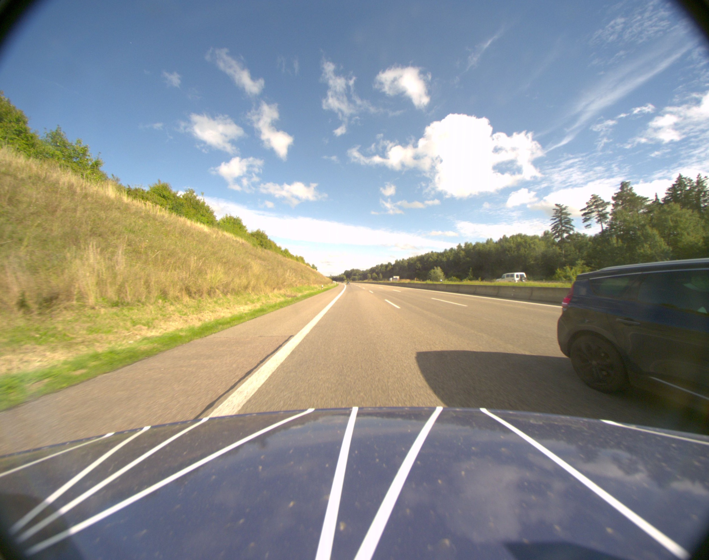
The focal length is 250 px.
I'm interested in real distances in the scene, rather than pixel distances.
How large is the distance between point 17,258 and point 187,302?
5246 mm

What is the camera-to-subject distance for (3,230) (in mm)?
8551

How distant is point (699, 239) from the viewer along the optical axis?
44812 mm

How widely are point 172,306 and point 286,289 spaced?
18792mm

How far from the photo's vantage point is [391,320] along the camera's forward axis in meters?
9.93

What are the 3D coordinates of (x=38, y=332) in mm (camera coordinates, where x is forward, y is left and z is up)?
(6258, 7972, -1251)

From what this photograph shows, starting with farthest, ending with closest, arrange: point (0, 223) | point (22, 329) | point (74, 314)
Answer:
1. point (0, 223)
2. point (74, 314)
3. point (22, 329)

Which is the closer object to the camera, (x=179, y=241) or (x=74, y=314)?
(x=74, y=314)

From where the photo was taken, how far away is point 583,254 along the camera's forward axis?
68.7 metres

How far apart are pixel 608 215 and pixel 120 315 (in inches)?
3677

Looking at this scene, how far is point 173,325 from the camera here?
9.72 m

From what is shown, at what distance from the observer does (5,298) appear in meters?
6.07

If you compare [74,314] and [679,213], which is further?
[679,213]

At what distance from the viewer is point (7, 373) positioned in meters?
4.97

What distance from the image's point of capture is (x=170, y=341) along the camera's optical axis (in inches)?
267

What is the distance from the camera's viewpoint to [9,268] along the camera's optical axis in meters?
6.29

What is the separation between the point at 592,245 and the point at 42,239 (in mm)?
111042

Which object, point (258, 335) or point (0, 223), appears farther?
point (0, 223)

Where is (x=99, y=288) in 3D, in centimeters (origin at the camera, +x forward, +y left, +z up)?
(853, 879, -21)

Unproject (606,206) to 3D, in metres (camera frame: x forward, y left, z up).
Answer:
(68.30, -68.70, 21.00)

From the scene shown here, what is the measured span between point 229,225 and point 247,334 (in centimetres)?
4607

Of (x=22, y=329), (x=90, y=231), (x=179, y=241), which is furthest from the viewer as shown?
(x=179, y=241)

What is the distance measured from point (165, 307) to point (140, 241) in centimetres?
839
